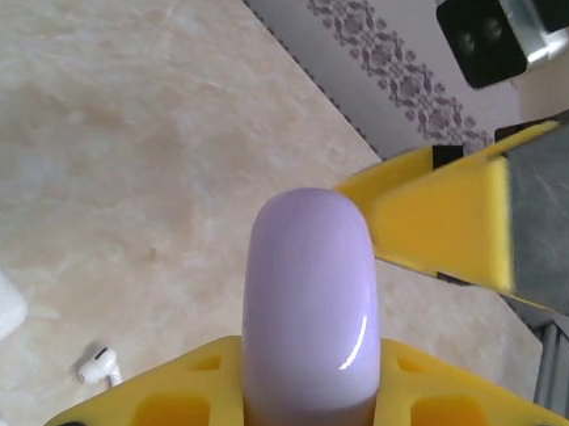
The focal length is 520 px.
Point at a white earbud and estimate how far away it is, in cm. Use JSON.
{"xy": [101, 366], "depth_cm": 29.5}
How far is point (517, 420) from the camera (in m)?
0.064
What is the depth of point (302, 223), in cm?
7.6
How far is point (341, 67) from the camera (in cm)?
74.8
